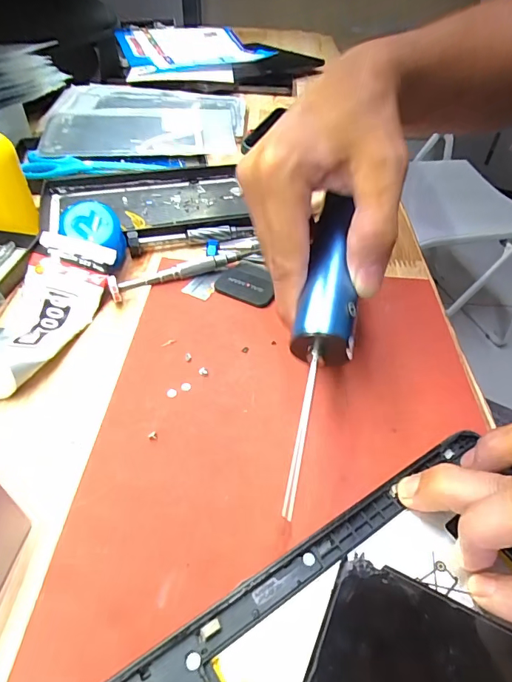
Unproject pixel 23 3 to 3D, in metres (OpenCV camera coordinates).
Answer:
(-0.255, -0.370, 0.467)

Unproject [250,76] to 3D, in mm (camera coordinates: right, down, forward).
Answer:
(-8, -370, 596)

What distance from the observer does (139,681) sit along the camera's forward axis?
0.14 meters

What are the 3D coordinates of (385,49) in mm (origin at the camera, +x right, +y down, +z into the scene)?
(67, -152, 222)

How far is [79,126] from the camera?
1.404ft

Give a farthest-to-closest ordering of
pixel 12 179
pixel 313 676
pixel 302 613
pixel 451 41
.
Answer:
pixel 12 179, pixel 451 41, pixel 302 613, pixel 313 676

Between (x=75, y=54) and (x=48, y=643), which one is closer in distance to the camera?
(x=48, y=643)

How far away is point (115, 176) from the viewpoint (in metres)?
0.38

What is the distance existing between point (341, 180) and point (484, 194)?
97.6 centimetres

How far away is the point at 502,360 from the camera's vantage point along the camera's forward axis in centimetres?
123.9

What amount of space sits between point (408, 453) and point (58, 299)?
223 millimetres

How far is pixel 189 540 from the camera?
175mm

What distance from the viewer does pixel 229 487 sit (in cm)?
19.3

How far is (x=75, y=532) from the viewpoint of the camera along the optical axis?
174mm

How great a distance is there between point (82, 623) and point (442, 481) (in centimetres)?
14.5

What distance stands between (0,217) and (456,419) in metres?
0.33

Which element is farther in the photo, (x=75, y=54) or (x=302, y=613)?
(x=75, y=54)

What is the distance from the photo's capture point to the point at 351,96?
0.20 metres

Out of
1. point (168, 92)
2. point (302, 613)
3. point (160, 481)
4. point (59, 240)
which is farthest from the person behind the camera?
point (168, 92)

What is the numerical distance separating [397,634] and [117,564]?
0.344ft

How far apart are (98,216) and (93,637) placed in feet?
0.76

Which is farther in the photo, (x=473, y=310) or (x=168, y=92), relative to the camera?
(x=473, y=310)

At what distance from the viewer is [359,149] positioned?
198 mm
